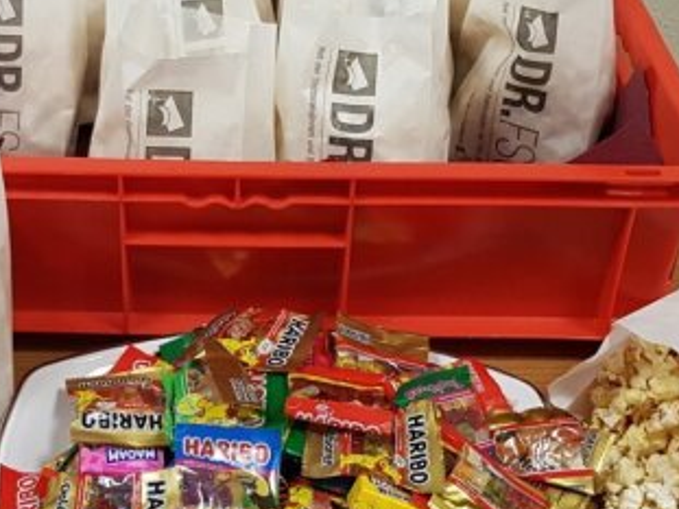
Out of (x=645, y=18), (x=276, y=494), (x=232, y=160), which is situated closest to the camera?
(x=276, y=494)

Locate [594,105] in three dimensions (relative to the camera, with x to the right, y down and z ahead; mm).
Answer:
(163, -95, 751)

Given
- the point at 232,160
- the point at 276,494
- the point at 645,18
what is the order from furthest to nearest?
1. the point at 645,18
2. the point at 232,160
3. the point at 276,494

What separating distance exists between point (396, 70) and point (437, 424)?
225 mm

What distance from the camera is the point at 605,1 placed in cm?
74

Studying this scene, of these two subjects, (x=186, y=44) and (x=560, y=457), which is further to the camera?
(x=186, y=44)

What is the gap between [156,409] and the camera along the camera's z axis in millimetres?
561

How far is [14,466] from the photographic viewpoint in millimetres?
571

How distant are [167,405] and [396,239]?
6.6 inches

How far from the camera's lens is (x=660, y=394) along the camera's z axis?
24.2 inches

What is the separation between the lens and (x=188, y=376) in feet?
1.91

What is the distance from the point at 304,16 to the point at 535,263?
203 mm

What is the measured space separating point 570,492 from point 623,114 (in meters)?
0.27

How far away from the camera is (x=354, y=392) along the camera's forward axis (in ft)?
1.88

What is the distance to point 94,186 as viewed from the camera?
1.97 feet

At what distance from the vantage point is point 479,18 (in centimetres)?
75

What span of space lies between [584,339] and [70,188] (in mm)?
317

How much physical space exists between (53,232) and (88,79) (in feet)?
0.51

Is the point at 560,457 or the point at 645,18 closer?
the point at 560,457

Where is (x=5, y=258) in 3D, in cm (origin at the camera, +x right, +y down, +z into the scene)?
(-16, 0, 56)

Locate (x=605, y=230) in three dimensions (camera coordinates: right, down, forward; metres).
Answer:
(0.15, -0.01, 0.66)

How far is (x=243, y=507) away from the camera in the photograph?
0.53m
